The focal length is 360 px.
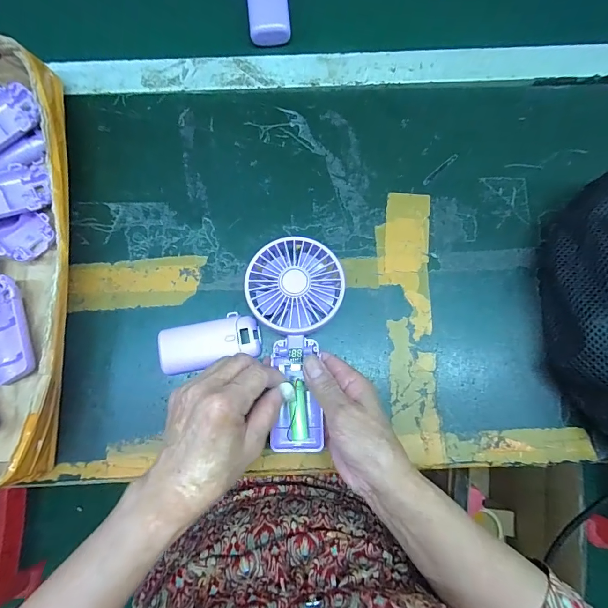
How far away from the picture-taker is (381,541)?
0.343 metres

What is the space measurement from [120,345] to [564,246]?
1.395 ft

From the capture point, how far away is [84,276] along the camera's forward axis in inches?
14.22

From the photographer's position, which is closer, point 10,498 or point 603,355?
point 603,355

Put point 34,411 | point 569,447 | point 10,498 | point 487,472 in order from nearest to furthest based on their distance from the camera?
1. point 34,411
2. point 569,447
3. point 10,498
4. point 487,472

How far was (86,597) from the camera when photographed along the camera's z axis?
225 millimetres

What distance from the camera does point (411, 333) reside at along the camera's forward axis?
0.354 m

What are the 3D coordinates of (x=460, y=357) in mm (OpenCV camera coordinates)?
(150, 51, 349)

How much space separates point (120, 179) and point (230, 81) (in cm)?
16.2

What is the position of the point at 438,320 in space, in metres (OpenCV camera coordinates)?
(0.131, 0.016, 0.356)

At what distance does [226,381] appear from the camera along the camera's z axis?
0.261 meters

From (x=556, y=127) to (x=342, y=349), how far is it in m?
0.349

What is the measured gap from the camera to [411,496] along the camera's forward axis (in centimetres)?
26.0

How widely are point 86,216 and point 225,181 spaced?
0.145 meters

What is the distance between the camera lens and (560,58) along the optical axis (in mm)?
406

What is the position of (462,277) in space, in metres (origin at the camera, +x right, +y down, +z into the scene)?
(0.159, -0.027, 0.367)

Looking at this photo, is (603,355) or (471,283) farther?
(471,283)

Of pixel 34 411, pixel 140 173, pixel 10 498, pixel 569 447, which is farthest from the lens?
pixel 10 498

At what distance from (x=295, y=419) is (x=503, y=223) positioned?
0.951 feet

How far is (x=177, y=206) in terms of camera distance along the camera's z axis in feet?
1.241

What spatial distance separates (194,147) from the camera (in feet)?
1.293

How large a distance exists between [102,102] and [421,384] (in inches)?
17.60

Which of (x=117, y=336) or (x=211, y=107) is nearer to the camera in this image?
(x=117, y=336)
